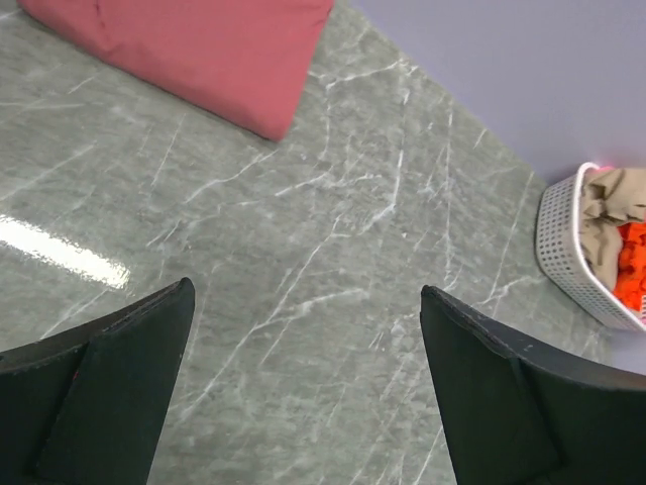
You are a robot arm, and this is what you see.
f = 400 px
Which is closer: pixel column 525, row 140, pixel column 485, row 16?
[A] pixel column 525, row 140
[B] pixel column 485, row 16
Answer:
B
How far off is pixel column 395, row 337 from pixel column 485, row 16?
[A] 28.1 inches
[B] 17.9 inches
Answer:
B
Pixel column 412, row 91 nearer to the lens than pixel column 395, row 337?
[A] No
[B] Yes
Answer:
A
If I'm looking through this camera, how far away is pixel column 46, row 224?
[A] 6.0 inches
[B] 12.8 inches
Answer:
B
